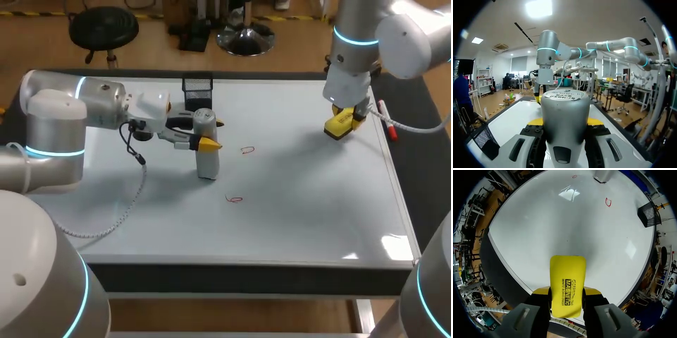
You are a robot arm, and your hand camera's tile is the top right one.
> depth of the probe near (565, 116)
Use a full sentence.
The camera is separated from the probe near (565, 116) by 6.1 cm.
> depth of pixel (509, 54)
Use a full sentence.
The camera is separated from pixel (509, 54) by 365.1 cm.
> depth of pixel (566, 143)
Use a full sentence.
The camera is separated from pixel (566, 143) by 6.4 cm.
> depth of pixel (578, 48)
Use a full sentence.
The camera is separated from pixel (578, 48) by 53.9 cm.
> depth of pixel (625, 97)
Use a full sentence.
The camera is separated from pixel (625, 97) by 160.8 cm.
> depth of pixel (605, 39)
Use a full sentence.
The camera is separated from pixel (605, 39) by 234.9 cm.
